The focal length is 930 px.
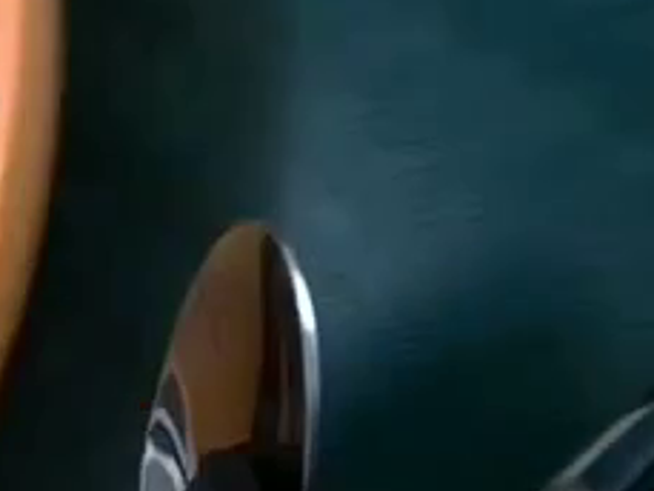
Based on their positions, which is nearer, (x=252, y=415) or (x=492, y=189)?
(x=252, y=415)

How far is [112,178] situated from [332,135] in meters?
0.04

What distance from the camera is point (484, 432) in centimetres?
12.5

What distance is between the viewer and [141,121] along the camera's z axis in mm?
152

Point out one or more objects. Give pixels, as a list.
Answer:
- spoon (232, 398)

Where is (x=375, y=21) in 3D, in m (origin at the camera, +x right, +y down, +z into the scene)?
(0.006, -0.031, 0.135)

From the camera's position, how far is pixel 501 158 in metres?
0.13

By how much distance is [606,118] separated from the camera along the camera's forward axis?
122mm

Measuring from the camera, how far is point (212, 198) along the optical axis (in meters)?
0.14

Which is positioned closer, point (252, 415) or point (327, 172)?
point (252, 415)

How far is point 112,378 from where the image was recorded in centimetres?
15.0

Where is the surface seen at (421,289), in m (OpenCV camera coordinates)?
(0.012, 0.006, 0.130)

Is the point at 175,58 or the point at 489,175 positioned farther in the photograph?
the point at 175,58

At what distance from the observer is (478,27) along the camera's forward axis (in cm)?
13.0

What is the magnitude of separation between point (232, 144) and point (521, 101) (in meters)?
0.04

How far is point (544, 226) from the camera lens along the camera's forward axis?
0.12 m

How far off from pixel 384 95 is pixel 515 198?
24 millimetres

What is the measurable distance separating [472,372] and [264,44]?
0.06 m
